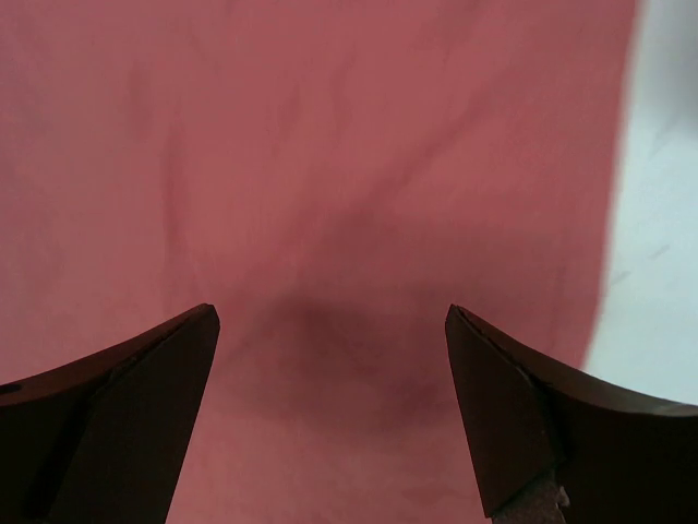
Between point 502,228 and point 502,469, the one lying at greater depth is point 502,228.
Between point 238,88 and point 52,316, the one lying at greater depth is point 52,316.
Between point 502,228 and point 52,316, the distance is 24.0 centimetres.
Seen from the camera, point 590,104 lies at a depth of 19.0 centimetres.
